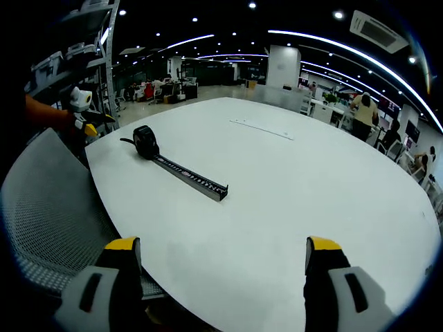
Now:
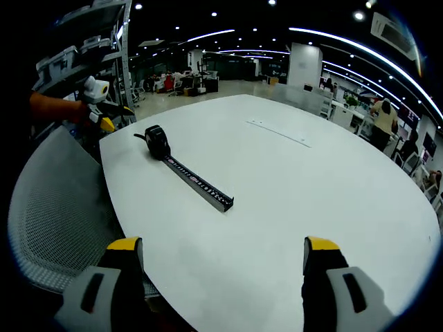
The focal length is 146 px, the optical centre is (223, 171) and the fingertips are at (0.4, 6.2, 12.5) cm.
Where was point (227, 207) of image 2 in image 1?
[222, 195]
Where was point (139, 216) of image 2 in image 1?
[133, 213]
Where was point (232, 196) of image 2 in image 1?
[227, 185]
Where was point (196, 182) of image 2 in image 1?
[189, 176]
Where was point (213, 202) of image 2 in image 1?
[207, 192]
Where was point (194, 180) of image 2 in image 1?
[186, 175]
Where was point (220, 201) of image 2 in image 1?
[214, 191]
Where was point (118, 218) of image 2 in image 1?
[110, 218]
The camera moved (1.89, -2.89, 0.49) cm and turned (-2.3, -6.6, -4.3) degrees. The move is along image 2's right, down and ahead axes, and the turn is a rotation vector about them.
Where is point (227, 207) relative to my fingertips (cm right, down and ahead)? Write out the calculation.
Match in image 1: (222, 195)
Lens distortion: small
With the camera's turn undone = (222, 195) rotated by (2.3, 6.6, 4.3) degrees = (237, 190)
Shift in y = 190 − 207 = -17 px
Pixels from centre = 190 − 171 = 19 px
Depth = (focal length × move down − pixels from centre × move ahead) ÷ shift = (146 × (-2.89) − 19 × 0.49) ÷ (-17) = (-421.94 − 9.31) ÷ (-17) = -431.25 ÷ (-17) = 25.4 cm
Right of the camera ≈ 0.7 cm
Down from the camera ≈ 6.5 cm
Offset = (right, down, depth) − fingertips = (0.7, 6.5, 25.4) − (0.4, 6.2, 12.5) = (0.3, 0.3, 12.9) cm
If I closed now, would that point be between the fingertips? no
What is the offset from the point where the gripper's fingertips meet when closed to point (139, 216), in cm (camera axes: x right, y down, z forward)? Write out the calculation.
Match in image 1: (133, 213)
Lens distortion: too large to triangulate
Depth ≈ 24.3 cm
Right of the camera ≈ -16.5 cm
Down from the camera ≈ 8.9 cm
Offset = (right, down, depth) − fingertips = (-16.5, 8.9, 24.3) − (0.4, 6.2, 12.5) = (-16.9, 2.7, 11.8) cm
If I closed now, would that point be between the fingertips? no
